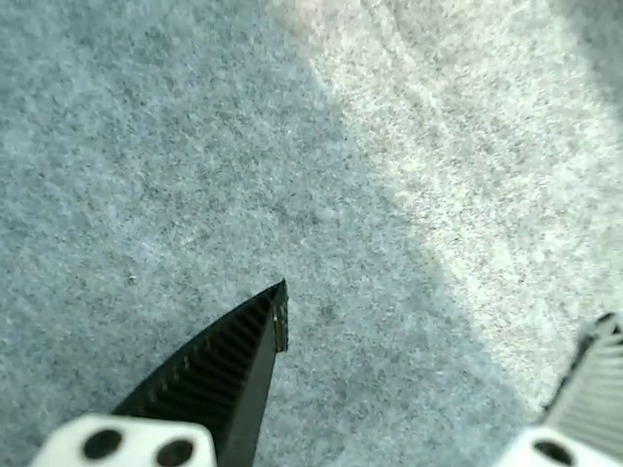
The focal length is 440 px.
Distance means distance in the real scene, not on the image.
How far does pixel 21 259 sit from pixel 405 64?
13.8 centimetres

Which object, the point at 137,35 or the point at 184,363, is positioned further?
the point at 137,35

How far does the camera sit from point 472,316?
6.50 inches

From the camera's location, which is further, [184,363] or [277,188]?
[277,188]

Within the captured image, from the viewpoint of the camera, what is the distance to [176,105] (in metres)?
0.135

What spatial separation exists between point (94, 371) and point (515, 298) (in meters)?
0.155

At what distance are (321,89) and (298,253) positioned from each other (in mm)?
54

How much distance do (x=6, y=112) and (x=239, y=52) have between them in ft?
0.235

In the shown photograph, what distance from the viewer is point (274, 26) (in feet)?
0.428

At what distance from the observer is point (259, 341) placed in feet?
0.351

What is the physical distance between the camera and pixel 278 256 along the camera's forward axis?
152 millimetres

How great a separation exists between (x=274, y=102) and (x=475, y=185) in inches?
2.87

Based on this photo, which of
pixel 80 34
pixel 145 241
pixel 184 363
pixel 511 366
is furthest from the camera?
pixel 511 366

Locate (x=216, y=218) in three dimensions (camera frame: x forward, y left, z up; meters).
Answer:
(0.146, 0.032, 0.005)

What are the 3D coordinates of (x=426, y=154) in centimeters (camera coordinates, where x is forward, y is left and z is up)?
(14.6, -3.8, 2.6)

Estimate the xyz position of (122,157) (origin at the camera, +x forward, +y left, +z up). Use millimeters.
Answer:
(138, 59, 24)

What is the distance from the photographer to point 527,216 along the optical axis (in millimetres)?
155

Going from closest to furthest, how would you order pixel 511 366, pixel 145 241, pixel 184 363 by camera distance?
pixel 184 363, pixel 145 241, pixel 511 366

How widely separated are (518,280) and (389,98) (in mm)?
82

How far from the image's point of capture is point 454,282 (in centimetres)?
16.0

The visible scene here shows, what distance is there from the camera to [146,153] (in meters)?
0.138

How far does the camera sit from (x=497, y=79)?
14.0 cm

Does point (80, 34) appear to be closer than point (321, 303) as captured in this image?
Yes
